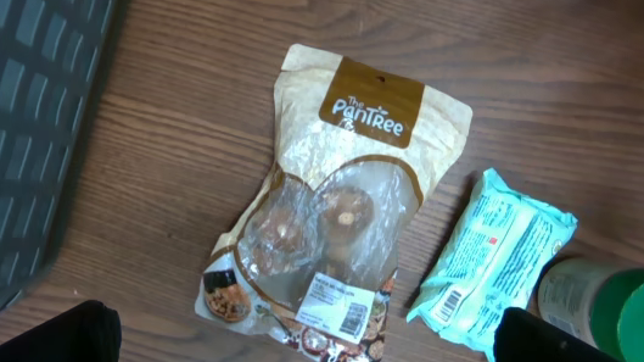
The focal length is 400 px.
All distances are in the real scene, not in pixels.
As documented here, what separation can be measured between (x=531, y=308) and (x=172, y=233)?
0.290 m

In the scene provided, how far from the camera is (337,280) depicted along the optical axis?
27.6 cm

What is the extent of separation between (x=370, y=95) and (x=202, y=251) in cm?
17.8

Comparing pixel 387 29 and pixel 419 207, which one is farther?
pixel 387 29

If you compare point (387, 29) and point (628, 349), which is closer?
point (628, 349)

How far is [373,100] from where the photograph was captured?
0.972 feet

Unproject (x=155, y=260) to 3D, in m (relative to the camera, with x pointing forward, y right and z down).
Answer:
(0.309, -0.133, 0.063)

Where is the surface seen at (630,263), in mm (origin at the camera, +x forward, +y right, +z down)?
(320, 242, 65)

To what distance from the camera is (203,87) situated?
318 mm

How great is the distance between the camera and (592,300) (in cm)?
25.2

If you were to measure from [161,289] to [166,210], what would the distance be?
0.063 m

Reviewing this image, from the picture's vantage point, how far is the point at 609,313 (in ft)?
0.783

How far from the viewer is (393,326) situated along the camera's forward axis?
12.25 inches

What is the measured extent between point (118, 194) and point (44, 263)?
0.073 meters

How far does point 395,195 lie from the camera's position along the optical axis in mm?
285

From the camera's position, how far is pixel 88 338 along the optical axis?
8.3 centimetres

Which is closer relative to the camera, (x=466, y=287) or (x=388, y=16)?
(x=466, y=287)
